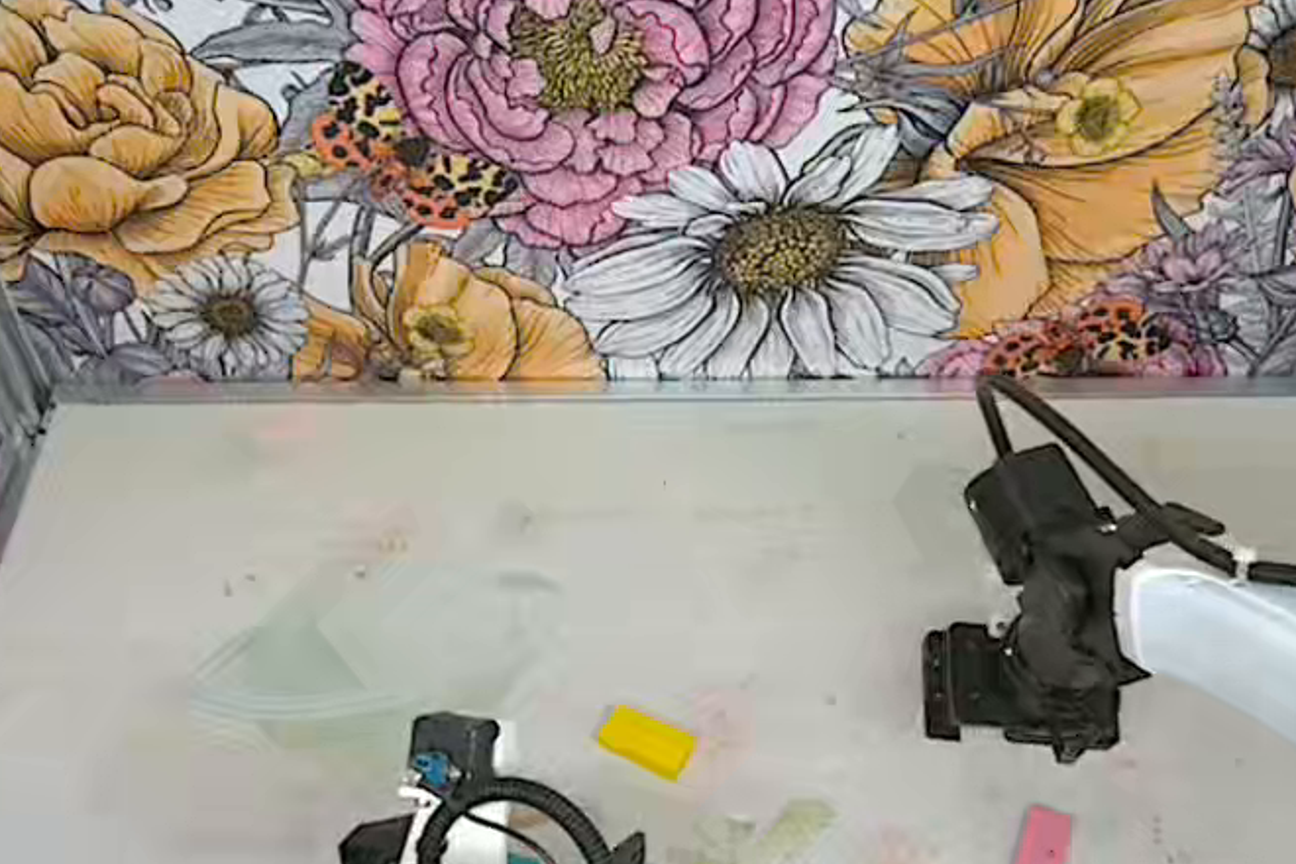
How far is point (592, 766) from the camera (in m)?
1.014
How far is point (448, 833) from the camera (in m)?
0.623
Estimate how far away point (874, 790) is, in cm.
100.7
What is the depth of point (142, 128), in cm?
108.5
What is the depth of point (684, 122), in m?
1.083
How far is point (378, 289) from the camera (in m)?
1.199
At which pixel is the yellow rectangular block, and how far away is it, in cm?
(654, 745), 102.1 cm
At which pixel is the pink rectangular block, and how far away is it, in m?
(1037, 863), 0.964 m
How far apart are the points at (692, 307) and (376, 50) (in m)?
0.321
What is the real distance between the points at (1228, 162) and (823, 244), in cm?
30.5
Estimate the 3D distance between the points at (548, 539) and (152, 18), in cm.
46.0
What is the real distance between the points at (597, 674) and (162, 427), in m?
0.448
